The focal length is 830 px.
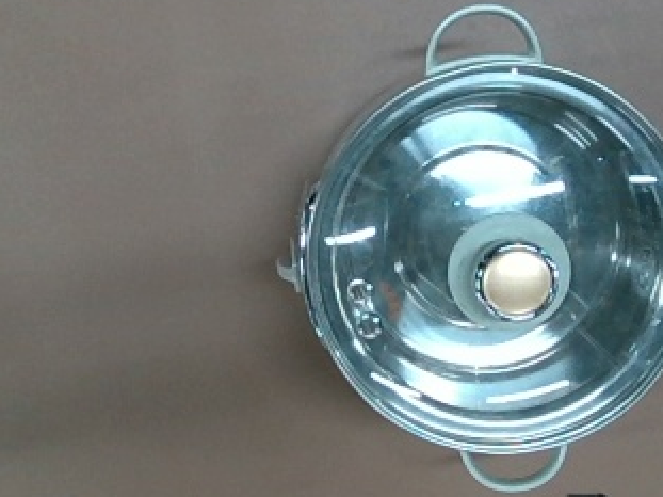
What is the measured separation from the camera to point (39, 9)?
2.033 ft

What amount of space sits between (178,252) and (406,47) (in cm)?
23.4

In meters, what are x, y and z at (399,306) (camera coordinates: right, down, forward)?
(0.048, 0.040, 0.578)

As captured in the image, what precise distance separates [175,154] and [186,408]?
0.200 m

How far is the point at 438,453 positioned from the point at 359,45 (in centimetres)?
32.3

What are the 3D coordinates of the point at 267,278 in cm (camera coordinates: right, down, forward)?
(-4.8, 2.2, 64.3)

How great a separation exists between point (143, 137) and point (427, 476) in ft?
1.132

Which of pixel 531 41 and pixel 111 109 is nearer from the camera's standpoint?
pixel 531 41

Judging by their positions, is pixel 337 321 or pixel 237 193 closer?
pixel 337 321

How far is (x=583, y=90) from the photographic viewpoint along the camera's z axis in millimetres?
484

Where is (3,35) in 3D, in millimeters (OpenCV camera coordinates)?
(-246, -160, 624)

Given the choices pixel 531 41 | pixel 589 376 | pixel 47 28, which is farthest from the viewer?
pixel 47 28

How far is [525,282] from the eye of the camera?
442 millimetres

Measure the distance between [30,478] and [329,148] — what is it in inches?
14.06

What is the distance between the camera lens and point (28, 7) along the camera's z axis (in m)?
0.620

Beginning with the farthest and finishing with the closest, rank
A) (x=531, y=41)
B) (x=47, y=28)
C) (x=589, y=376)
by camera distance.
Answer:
(x=47, y=28)
(x=589, y=376)
(x=531, y=41)

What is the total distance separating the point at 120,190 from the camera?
63.9 centimetres

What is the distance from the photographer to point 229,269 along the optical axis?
0.644 meters

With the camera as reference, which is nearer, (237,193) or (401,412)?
(401,412)

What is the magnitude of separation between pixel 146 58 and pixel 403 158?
21.2 centimetres

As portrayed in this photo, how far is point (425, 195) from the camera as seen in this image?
58.7 centimetres

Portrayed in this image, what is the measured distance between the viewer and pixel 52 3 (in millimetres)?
618

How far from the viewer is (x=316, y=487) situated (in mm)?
668
